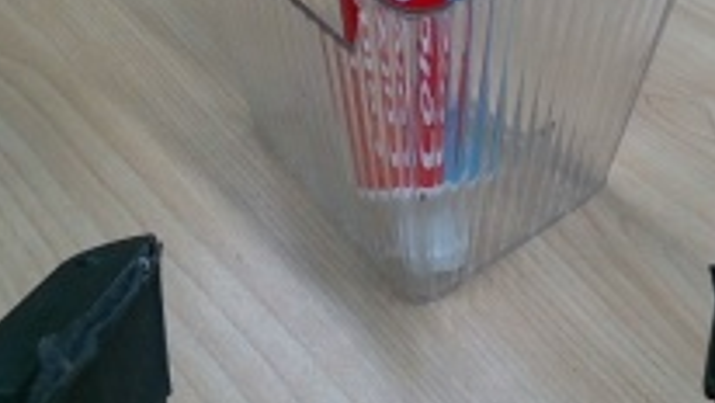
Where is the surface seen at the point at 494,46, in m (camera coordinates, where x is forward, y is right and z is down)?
(0.151, 0.027, -0.030)

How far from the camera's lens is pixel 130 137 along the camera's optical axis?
10.84 inches

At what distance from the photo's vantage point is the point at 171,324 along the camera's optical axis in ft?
0.731

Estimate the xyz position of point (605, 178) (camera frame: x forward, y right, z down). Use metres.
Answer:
(0.237, 0.078, -0.007)

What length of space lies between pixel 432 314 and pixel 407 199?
47 mm

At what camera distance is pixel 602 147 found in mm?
219

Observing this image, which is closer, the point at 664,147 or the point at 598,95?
the point at 598,95

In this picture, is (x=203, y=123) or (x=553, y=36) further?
(x=203, y=123)

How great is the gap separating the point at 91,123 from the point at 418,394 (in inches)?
6.33

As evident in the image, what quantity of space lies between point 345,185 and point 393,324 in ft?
0.139

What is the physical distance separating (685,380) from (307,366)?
0.103m

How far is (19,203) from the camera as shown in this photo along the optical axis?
25.9cm

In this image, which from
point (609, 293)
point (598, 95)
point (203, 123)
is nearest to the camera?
point (598, 95)

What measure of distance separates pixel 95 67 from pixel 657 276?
0.726 feet

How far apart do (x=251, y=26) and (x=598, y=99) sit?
9.5 cm

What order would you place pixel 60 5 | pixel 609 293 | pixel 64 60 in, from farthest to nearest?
1. pixel 60 5
2. pixel 64 60
3. pixel 609 293

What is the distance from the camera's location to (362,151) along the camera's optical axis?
19.2cm

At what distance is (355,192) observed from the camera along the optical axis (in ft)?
0.698

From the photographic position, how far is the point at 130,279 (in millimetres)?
86

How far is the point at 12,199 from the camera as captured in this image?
0.854ft

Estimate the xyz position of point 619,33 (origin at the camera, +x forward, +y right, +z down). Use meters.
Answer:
(0.179, 0.062, -0.040)

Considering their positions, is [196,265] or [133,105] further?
[133,105]

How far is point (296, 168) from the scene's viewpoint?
0.807ft
